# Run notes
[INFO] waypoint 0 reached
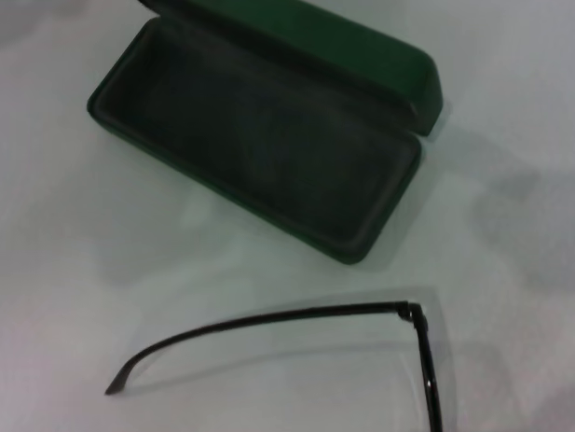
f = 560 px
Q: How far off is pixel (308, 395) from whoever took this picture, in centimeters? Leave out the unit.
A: 25.0
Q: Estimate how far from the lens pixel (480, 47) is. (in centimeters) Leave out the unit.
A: 29.0
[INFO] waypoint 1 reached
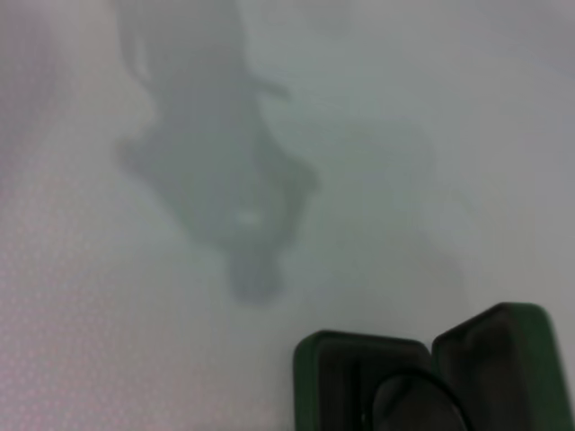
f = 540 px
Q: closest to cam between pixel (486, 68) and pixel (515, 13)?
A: pixel (486, 68)
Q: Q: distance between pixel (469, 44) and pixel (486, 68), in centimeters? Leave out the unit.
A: 2.4
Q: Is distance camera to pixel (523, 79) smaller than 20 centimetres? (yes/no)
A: No
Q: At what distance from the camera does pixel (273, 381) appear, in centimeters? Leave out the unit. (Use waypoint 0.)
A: 25.4
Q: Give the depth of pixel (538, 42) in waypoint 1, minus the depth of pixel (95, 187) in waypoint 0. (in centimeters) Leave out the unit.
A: 20.1
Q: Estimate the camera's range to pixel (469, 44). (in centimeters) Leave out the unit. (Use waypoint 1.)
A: 43.0
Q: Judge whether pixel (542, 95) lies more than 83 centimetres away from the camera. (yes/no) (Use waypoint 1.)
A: No
